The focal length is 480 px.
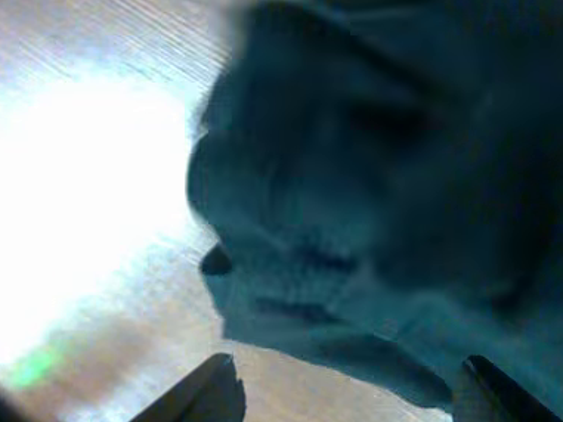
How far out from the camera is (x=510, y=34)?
0.14 m

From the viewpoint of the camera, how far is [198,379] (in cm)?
8.2

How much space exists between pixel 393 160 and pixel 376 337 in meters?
0.07

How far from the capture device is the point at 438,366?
186mm

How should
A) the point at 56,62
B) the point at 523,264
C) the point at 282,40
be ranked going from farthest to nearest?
the point at 56,62 > the point at 282,40 > the point at 523,264

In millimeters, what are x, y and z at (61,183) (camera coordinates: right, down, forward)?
(-113, -14, 266)

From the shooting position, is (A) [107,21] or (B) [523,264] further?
(A) [107,21]

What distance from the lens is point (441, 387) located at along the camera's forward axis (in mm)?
189

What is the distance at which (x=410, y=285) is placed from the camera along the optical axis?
0.17m

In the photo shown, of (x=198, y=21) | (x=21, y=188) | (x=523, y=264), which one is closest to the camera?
(x=523, y=264)

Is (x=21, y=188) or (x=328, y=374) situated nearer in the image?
(x=328, y=374)

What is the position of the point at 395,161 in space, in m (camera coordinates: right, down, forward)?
(0.040, -0.017, 0.163)

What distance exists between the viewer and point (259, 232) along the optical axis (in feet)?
0.61

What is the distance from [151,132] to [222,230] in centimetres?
6.5

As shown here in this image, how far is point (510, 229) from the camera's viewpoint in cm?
15.4

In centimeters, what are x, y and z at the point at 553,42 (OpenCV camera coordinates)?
(8.4, -5.3, 13.8)

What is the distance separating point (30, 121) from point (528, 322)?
25.3cm

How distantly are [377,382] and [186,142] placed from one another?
13.4cm

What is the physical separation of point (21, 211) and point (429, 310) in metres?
0.23

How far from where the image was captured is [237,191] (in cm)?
18.3

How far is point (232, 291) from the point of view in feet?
0.70

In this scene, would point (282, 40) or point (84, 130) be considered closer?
point (282, 40)

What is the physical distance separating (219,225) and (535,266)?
0.12m
